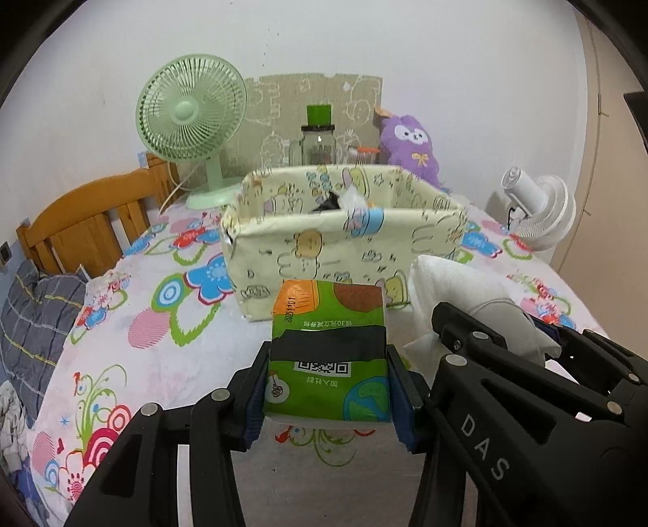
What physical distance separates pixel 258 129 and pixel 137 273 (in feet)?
1.497

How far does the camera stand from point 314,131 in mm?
433

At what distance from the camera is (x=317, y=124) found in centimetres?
43.2

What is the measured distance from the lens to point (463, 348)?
8.0 centimetres

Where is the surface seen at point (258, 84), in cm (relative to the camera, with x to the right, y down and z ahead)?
(-16.8, -48.5, 44.7)

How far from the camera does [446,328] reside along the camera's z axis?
105mm

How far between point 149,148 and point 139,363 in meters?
0.396

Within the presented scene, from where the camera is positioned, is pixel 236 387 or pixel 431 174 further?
pixel 431 174

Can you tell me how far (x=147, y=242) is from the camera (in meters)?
0.353

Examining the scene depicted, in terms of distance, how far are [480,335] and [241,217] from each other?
0.187 metres

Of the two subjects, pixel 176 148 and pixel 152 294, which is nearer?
pixel 152 294

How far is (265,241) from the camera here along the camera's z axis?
16.0 centimetres

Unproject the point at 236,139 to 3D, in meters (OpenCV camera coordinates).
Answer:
(-0.230, -0.365, 0.529)

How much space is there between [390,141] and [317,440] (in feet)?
1.947

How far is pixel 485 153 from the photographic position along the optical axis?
2.029 ft

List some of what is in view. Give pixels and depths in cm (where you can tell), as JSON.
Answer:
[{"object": "wooden chair", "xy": [81, 219]}, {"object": "open pale-yellow cartoon-print fabric bin", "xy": [344, 239], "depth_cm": 17.2}, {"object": "pillow", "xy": [457, 300], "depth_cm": 11.9}, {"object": "green lid", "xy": [319, 115], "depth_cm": 42.1}, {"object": "green desk fan", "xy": [190, 122], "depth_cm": 30.7}, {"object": "green tissue pack", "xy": [327, 349], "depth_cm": 10.5}]

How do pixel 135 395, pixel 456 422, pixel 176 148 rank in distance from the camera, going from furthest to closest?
pixel 176 148 > pixel 135 395 > pixel 456 422

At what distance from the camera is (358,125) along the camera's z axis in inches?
21.73
